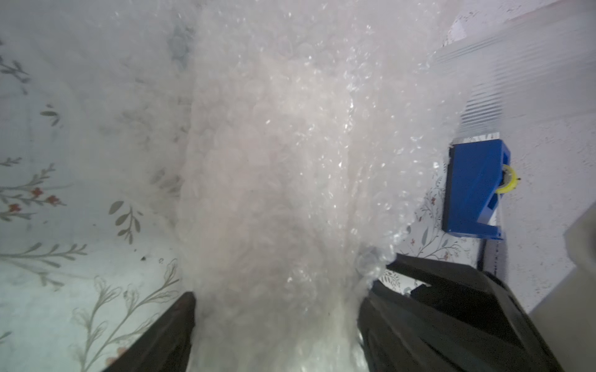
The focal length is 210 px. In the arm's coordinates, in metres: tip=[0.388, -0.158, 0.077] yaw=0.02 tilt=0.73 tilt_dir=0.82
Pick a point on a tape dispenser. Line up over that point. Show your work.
Tape dispenser: pixel (472, 189)
Going straight down, the gripper lands at: (235, 259)
Gap right in the image ≈ 0.388 m
Gap up in the image ≈ 0.047 m
Image right, in the arm's axes = (cos(yaw), sin(yaw)) = (cos(0.02), sin(0.02)) = (1.000, 0.020)
Image up, in the arm's axes = (-sin(yaw), cos(yaw)) = (-0.020, 1.000)
Move = gap right × image right + gap up × image up = 0.388 × (1.000, 0.020) + 0.047 × (-0.020, 1.000) = (0.387, 0.055) m
Goal = tip + move = (0.388, -0.158) + (0.387, 0.055) = (0.775, -0.103) m
Length of the move = √(0.387² + 0.055²) = 0.391 m
Lined up already (within 0.02 m)? 0.391 ≥ 0.02, so no
